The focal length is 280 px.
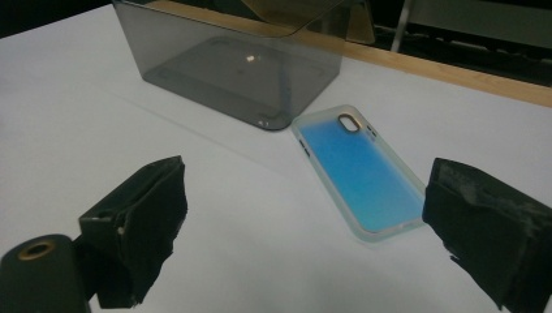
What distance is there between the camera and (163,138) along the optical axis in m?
0.287

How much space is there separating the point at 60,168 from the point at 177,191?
0.800 ft

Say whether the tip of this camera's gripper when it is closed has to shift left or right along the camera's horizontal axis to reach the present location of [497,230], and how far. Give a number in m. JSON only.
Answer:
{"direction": "right", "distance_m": 0.042}

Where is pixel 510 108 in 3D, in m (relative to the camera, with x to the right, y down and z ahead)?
(0.266, -0.053, 0.317)

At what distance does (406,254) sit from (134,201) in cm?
19.0

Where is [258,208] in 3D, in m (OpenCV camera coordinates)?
(-0.014, 0.041, 0.227)

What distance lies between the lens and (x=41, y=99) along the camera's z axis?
13.43 inches

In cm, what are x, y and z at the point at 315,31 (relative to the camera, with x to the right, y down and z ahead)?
(3.7, -11.5, 26.1)

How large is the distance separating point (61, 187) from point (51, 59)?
11.21 inches

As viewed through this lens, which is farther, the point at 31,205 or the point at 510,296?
the point at 31,205

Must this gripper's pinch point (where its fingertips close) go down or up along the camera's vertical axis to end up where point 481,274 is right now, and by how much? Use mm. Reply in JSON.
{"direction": "down", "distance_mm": 22}

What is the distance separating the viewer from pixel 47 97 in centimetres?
34.4

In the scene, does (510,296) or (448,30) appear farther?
(448,30)

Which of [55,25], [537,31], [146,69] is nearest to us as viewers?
[146,69]

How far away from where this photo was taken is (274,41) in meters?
0.223

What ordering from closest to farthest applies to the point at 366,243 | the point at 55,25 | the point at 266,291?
1. the point at 266,291
2. the point at 366,243
3. the point at 55,25

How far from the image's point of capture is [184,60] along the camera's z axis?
296mm

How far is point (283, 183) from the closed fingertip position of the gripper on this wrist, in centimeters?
13.3

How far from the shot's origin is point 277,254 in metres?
0.199

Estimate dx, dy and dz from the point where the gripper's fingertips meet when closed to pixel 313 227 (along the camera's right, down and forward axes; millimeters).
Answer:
(19, 47, 101)

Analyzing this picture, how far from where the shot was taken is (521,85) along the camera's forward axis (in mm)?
390

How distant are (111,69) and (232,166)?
265mm

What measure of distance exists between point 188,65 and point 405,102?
248mm

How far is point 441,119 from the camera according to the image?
30.6 centimetres

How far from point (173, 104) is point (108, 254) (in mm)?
291

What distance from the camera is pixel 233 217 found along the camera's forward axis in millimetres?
221
